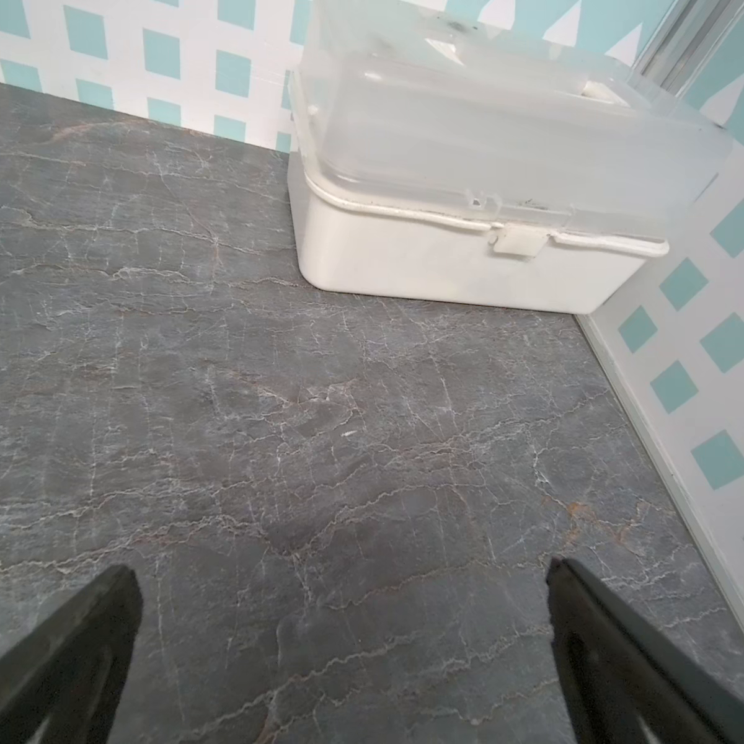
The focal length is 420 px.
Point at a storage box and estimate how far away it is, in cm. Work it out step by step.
Location: (498, 168)
Endpoints: (296, 138), (711, 177)
Size in the image = √((711 - 296)² + (177 - 138)²) = 417 px
Real size ≈ 25.4 cm
Depth = focal length · real size / size in the image = 420 · 25.4 / 417 = 25.6 cm
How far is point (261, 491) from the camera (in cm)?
18.9
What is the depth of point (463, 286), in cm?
30.3
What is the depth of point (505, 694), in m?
0.164
